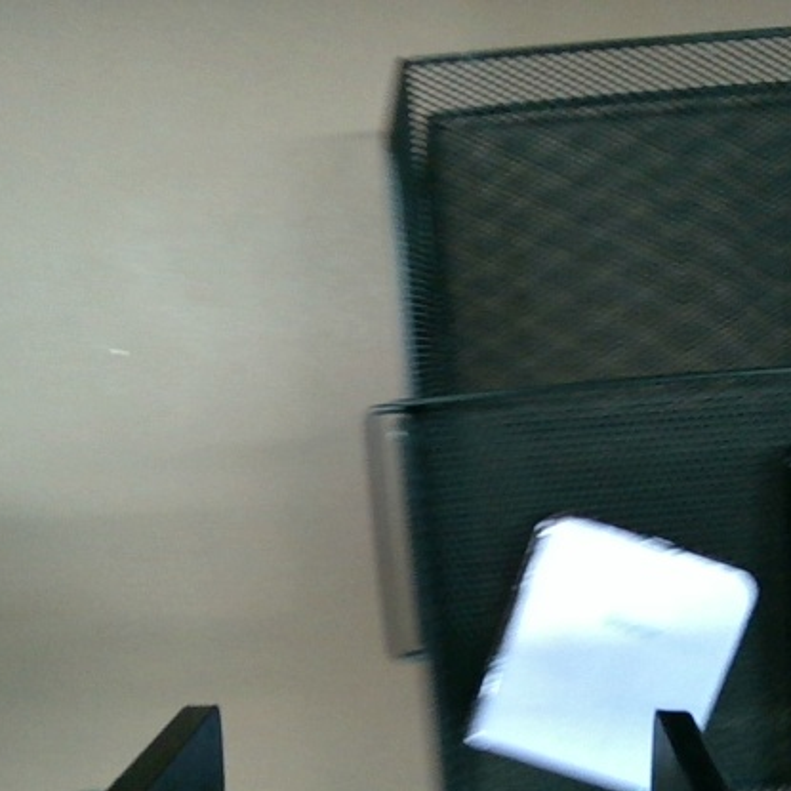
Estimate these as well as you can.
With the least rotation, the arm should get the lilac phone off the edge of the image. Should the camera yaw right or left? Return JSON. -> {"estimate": "left"}
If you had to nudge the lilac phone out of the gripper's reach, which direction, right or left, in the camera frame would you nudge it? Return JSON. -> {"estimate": "right"}
